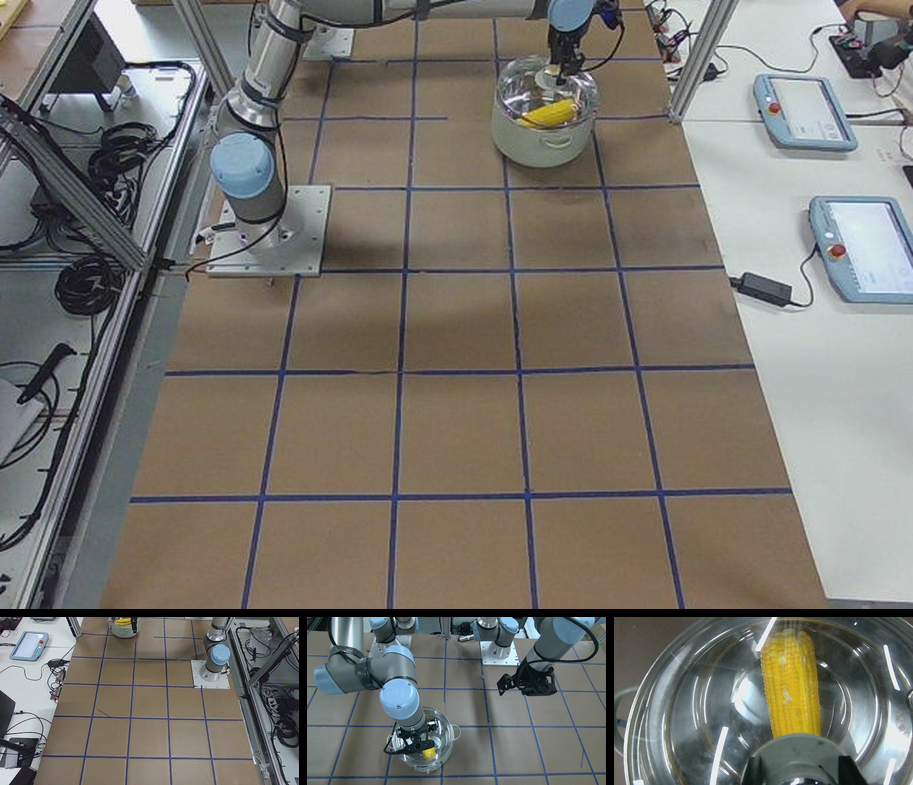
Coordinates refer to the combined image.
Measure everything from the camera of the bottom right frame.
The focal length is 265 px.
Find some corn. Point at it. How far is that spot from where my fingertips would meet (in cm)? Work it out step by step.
Where the fingertips would meet: pixel (799, 771), depth: about 16.0 cm
Corn: pixel (790, 687), depth: about 23.6 cm
Ahead = object depth - fingertip depth = 23.6 - 16.0 = 7.6 cm
Right of the fingertips: about -0.2 cm
Down from the fingertips: about -4.7 cm
Total distance = sqrt(ahead^2 + right^2 + down^2) = sqrt(7.6^2 + (-0.2)^2 + (-4.7)^2) = 8.9 cm
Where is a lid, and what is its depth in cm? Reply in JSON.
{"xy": [870, 681], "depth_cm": 25.7}
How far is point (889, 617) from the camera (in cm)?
18.2
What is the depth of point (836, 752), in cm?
15.2
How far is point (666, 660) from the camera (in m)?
0.187
